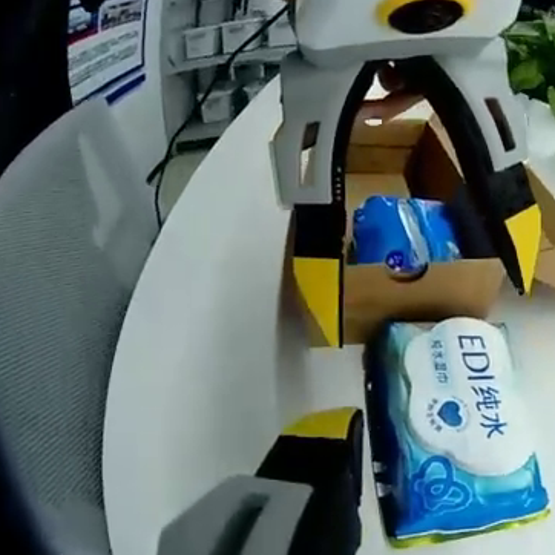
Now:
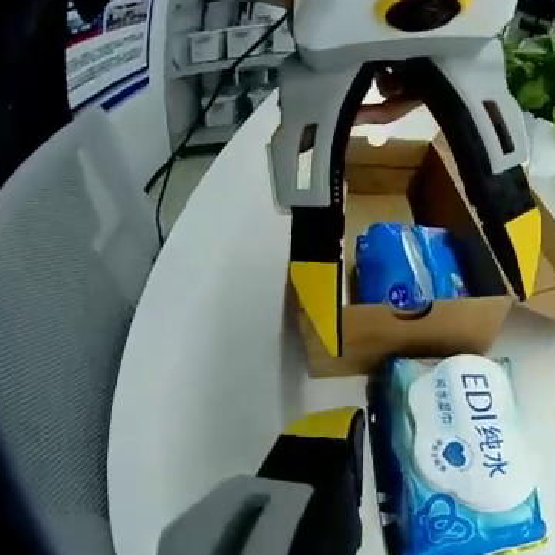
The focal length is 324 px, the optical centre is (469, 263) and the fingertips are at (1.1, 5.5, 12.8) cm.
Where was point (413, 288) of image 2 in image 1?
[409, 254]
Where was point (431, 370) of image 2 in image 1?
[427, 331]
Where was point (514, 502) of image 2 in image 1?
[513, 466]
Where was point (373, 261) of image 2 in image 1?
[370, 231]
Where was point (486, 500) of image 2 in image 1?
[484, 463]
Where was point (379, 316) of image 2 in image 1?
[376, 278]
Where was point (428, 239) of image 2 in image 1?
[424, 211]
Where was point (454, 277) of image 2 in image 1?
[450, 245]
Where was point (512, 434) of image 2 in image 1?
[511, 396]
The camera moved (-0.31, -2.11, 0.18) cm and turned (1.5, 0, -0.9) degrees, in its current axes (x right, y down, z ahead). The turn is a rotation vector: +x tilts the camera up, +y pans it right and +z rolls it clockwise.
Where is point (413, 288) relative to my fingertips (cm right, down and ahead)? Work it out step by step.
Same point in image 1: (409, 254)
Lens distortion: small
Corrected for the turn = (409, 254) rotated by (-1.5, 0, 0.9) degrees = (409, 262)
Parallax in y = 262 - 288 = -26 px
Pixels from centre = 262 - 263 = -1 px
Depth = (focal length * move down - pixels from centre * move ahead) / parallax = (324 * (-2.11) - (-1) * 0.18) / (-26) = (-683.64 - (-0.18)) / (-26) = -683.46 / (-26) = 26.3 cm
Right of the camera = (x - centre x) * depth / focal length = (413 - 469) * 26.3 / 324 = -4.5 cm
Down from the camera = (y - centre y) * depth / focal length = (288 - 263) * 26.3 / 324 = 2.0 cm
Offset = (right, down, depth) - fingertips = (-4.5, 2.0, 26.3) - (1.1, 5.5, 12.8) = (-5.6, -3.5, 13.5) cm
Between the fingers? no
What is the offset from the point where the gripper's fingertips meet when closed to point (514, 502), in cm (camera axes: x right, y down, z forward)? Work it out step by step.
Same point in image 1: (513, 466)
Lens distortion: too large to triangulate
Estimated depth ~ 14.7 cm
Right of the camera ~ 2.6 cm
Down from the camera ~ 13.6 cm
Offset = (right, down, depth) - fingertips = (2.6, 13.6, 14.7) - (1.1, 5.5, 12.8) = (1.5, 8.1, 1.9) cm
Between the fingers? no
